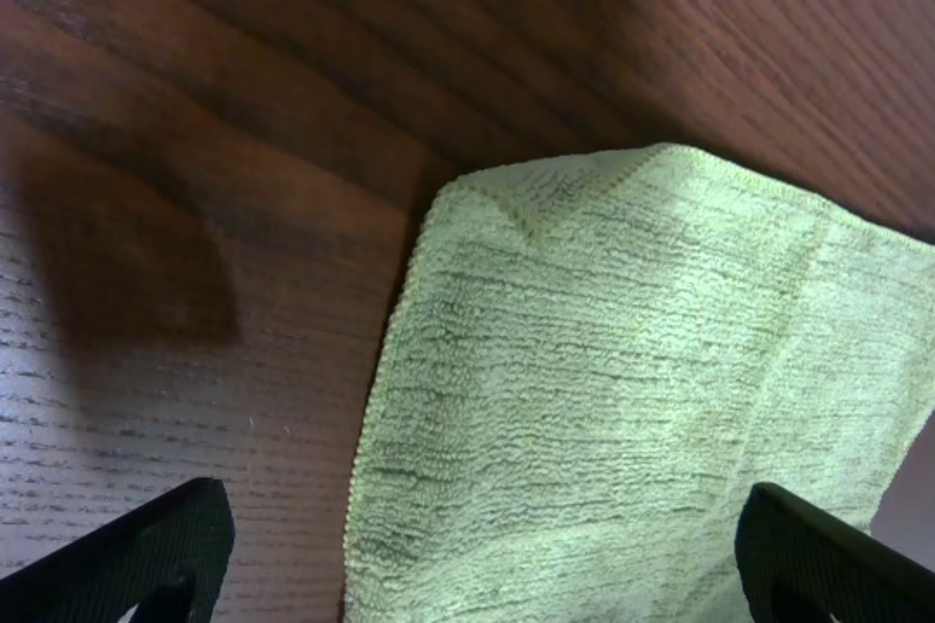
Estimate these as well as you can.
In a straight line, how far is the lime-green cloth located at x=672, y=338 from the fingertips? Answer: approximately 10.2 centimeters
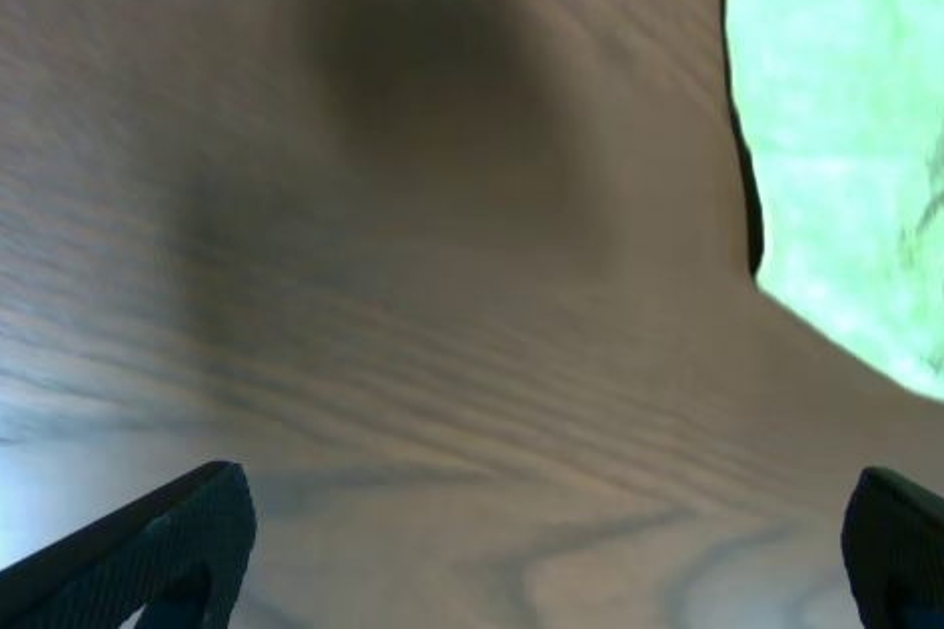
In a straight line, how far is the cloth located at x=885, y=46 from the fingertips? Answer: approximately 40.5 centimeters
